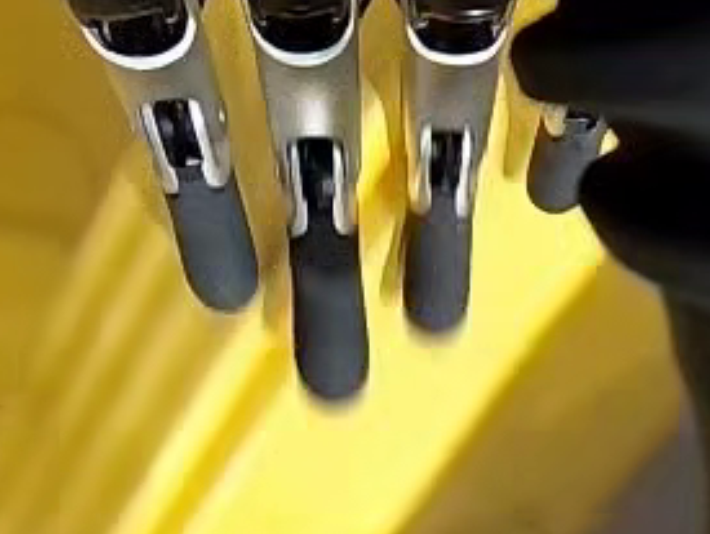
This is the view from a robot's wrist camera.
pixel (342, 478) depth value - 19 cm
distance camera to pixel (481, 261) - 17 cm
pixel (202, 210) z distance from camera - 13 cm
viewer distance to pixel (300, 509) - 19 cm
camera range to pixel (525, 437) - 26 cm
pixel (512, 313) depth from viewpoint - 20 cm
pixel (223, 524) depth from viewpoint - 16 cm
